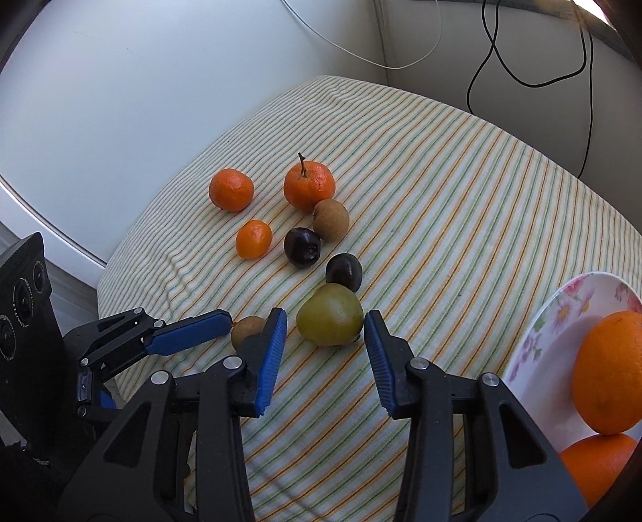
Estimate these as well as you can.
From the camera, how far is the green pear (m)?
Estimated at 0.113 m.
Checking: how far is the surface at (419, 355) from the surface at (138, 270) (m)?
Straight line: 0.258 m.
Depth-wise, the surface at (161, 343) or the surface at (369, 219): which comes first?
The surface at (161, 343), by the look of it.
